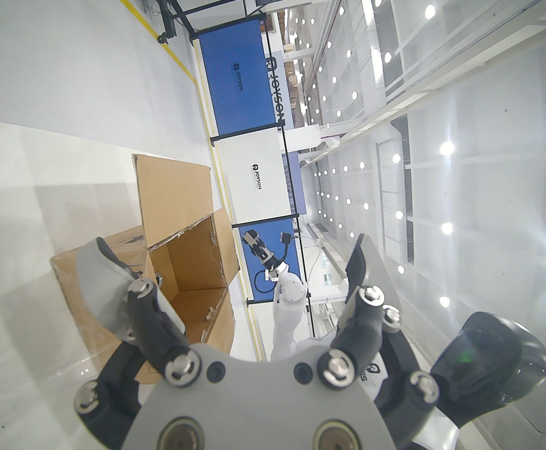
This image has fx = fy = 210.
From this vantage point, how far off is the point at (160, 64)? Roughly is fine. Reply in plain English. I'd estimate 1.9 m.
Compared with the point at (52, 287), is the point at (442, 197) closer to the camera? no
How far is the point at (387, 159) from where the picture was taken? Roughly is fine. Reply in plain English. The depth is 5.1 m.
